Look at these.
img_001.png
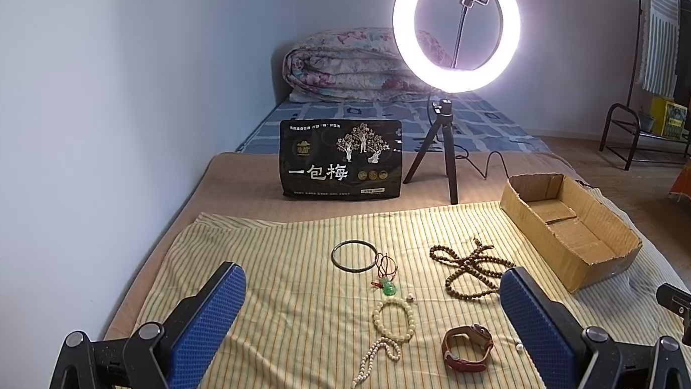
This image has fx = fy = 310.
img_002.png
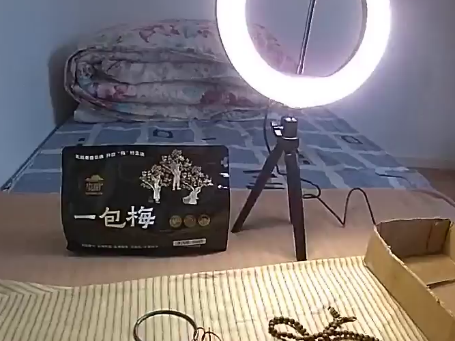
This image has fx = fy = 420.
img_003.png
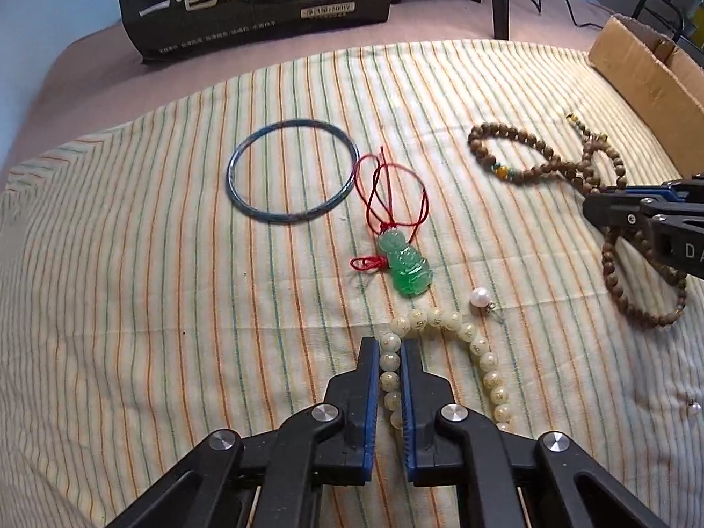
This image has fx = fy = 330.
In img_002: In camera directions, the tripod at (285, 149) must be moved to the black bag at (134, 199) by 8 in left, 3 in down and 0 in forward.
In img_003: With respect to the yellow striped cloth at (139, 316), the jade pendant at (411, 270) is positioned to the right in the frame.
